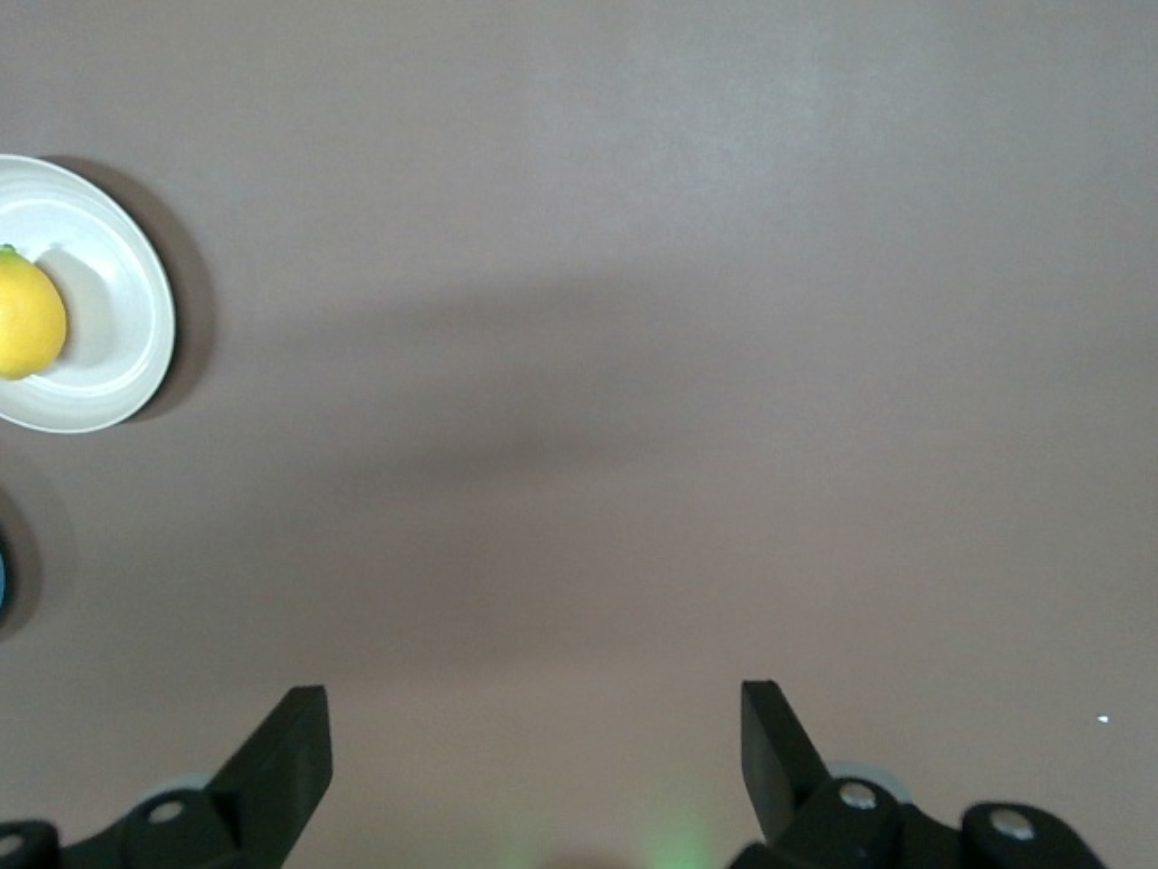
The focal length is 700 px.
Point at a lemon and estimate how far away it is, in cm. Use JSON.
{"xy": [33, 321], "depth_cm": 48.6}
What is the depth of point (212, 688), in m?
0.625
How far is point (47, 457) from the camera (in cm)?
56.3
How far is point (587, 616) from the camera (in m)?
0.587
